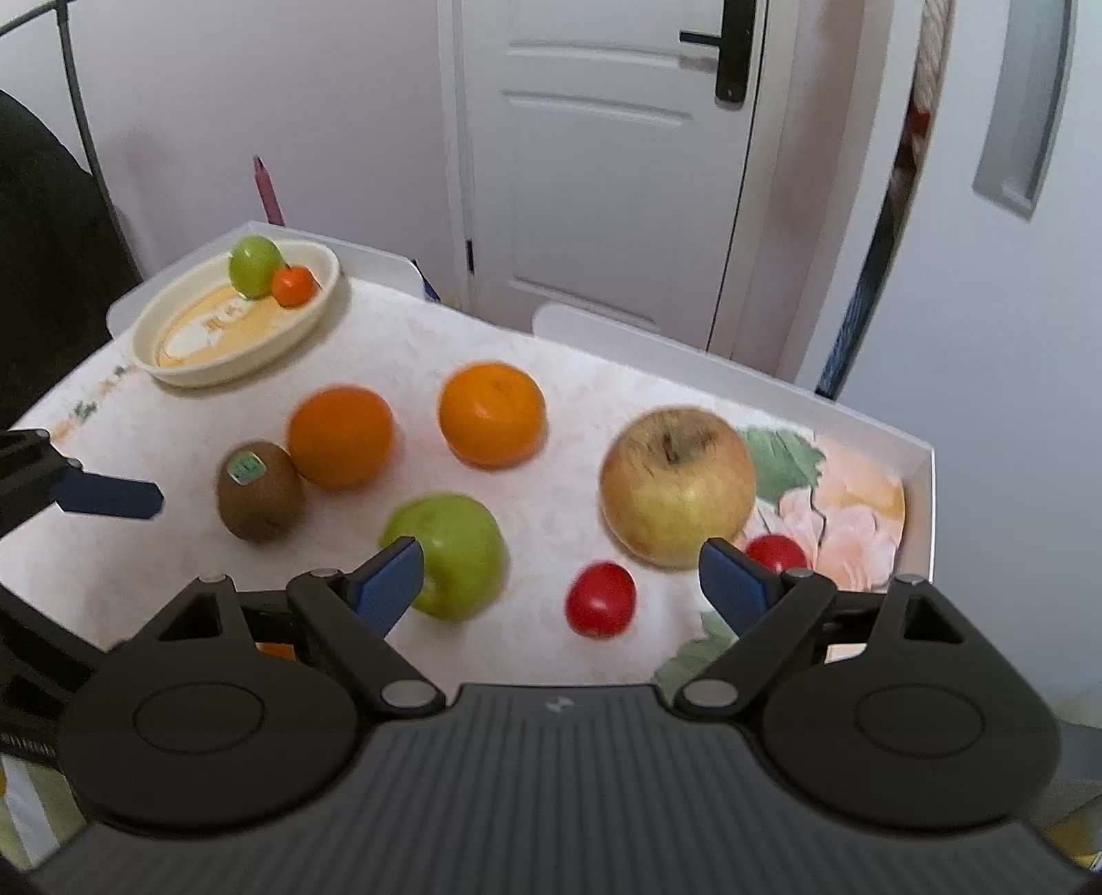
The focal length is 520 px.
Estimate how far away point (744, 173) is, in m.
0.96
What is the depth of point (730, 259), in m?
1.11
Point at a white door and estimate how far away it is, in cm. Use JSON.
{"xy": [592, 159], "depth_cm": 112.1}
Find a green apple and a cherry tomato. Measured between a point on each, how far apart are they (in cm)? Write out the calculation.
Green apple: at (451, 555), depth ≈ 19.4 cm
Cherry tomato: at (600, 597), depth ≈ 20.5 cm
Gap across the image ≈ 6.3 cm
Depth gap = 20.5 - 19.4 = 1.1 cm
Total distance = sqrt(gap across the image^2 + depth gap^2) = sqrt(6.3^2 + 1.1^2) = 6.4 cm
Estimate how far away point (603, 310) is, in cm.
140.7
